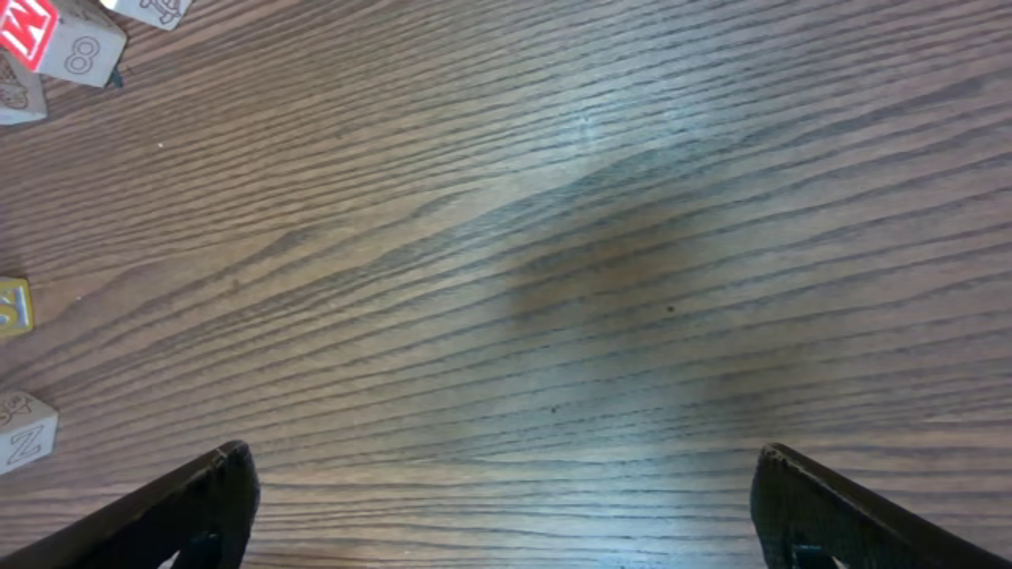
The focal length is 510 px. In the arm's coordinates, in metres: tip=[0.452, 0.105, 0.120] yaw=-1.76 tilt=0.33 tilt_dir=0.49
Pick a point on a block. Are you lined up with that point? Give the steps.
Block: at (29, 418)
Spot straight below the gripper: (565, 315)
Gap right in the image ≈ -0.293 m
Gap up in the image ≈ -0.074 m
Image right, in the arm's axes = (cos(yaw), sin(yaw)) = (cos(-1.76), sin(-1.76)) = (-0.188, -0.982)
Image up, in the arm's axes = (-sin(yaw), cos(yaw)) = (0.982, -0.188)
Move = gap right · image right + gap up · image up = -0.293 · (-0.188, -0.982) + (-0.074) · (0.982, -0.188) = (-0.018, 0.302) m
Goal = tip + move = (0.452, 0.105) + (-0.018, 0.302) = (0.434, 0.407) m
Length of the move = √((-0.018)² + 0.302²) = 0.303 m
Lined up (within 0.02 m)? 0.303 ≥ 0.02, so no
